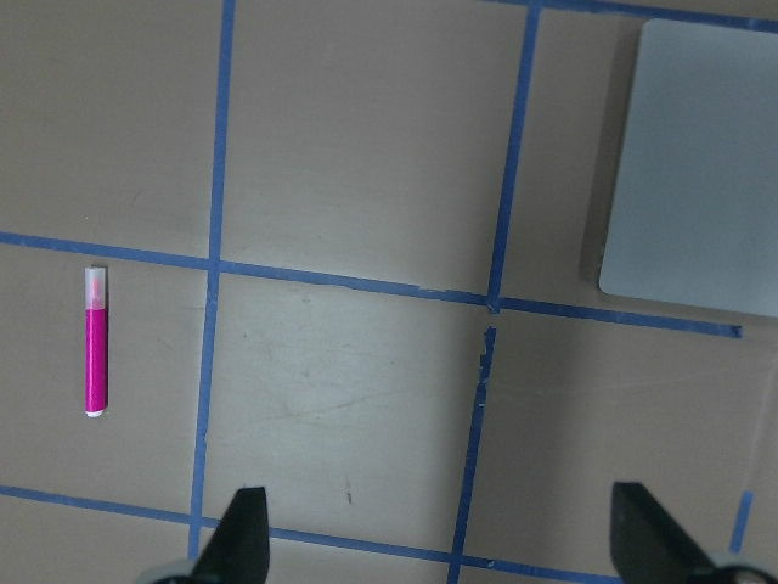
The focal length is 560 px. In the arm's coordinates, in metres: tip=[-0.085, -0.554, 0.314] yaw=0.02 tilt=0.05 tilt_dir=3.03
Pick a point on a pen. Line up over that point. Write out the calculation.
Pen: pixel (95, 333)
Spot straight below the gripper: (427, 320)
Error right in the image ≈ -0.290 m
Error up in the image ≈ -0.006 m
Image right, in the arm's axes = (cos(yaw), sin(yaw)) = (cos(0.02), sin(0.02)) = (1.000, 0.020)
Image up, in the arm's axes = (-sin(yaw), cos(yaw)) = (-0.020, 1.000)
Move = error right * image right + error up * image up = -0.290 * (1.000, 0.020) + (-0.006) * (-0.020, 1.000) = (-0.290, -0.012) m
Goal = tip + move = (-0.085, -0.554) + (-0.290, -0.012) = (-0.375, -0.566) m
Distance to move = sqrt((-0.290)^2 + (-0.012)^2) = 0.290 m
Lined up already (within 0.02 m)? 0.290 >= 0.02, so no
